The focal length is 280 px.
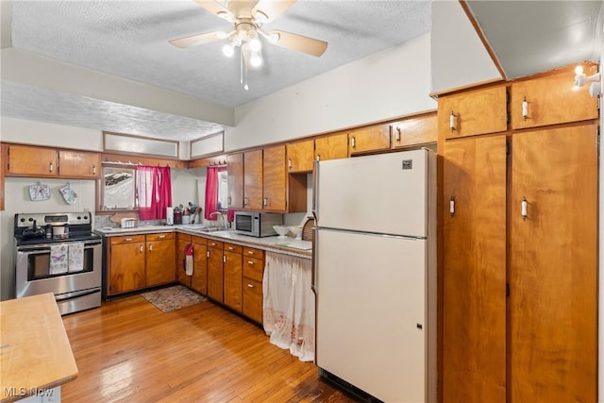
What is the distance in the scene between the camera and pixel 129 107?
9.96ft

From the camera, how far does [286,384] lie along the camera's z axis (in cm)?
219

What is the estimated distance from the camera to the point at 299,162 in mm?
3141

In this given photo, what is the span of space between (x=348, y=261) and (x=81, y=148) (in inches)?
163

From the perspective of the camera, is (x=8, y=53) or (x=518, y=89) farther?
(x=8, y=53)

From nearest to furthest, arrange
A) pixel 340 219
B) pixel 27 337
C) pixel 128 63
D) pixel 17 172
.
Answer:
pixel 27 337
pixel 340 219
pixel 128 63
pixel 17 172

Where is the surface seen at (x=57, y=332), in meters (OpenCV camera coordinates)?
(-1.07, 0.57, 1.25)

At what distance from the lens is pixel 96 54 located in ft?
8.02

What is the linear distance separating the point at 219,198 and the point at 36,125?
254 cm

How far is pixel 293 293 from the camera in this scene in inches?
107

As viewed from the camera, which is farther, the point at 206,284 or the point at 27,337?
the point at 206,284

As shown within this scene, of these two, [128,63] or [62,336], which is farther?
[128,63]

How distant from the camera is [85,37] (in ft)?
7.18

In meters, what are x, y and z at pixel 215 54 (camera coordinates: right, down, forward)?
(-0.75, -1.28, 2.47)

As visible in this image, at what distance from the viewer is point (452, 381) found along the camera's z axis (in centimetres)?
175

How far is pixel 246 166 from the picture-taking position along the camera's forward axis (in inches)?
152

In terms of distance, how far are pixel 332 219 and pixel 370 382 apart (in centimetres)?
114

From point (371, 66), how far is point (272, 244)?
1920 millimetres

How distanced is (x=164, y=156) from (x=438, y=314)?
475 centimetres

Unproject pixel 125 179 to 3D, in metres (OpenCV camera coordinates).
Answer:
(-2.89, -0.36, 4.68)

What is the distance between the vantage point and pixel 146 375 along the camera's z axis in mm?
2285

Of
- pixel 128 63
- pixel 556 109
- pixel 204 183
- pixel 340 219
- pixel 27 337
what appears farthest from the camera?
pixel 204 183

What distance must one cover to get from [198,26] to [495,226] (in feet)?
7.81
